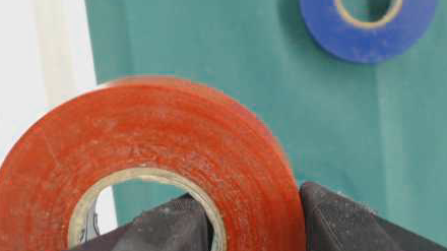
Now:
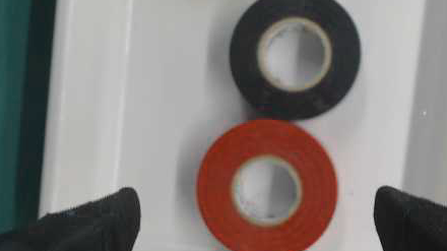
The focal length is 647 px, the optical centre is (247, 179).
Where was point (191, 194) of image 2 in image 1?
out of view
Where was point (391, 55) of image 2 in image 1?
[24, 90]
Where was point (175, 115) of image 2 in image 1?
out of view
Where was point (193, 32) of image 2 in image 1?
out of view
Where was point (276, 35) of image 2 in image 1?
out of view
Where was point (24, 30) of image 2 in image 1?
out of view
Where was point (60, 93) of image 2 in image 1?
out of view
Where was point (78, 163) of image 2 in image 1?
out of view
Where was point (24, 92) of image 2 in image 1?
out of view
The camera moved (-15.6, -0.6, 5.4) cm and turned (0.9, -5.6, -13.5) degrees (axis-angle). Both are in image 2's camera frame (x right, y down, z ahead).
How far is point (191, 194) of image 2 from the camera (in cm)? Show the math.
In image 1: out of view, so can't triangulate
Depth ≈ 36.2 cm
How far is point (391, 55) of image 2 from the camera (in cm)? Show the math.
In image 1: (24, 90)
Lens distortion: small
With the camera's turn undone = (24, 90) rotated by (-0.9, 5.6, 13.5) degrees = (117, 62)
Shift in x = 117 - 391 = -274 px
Pixels from centre = 117 - 247 = -130 px
Depth = (focal length * move right - pixels from centre * move ahead) / shift = (647 * (-15.6) - (-130) * 5.4) / (-274) = (-10093.2 - (-702)) / (-274) = -9391.2 / (-274) = 34.3 cm
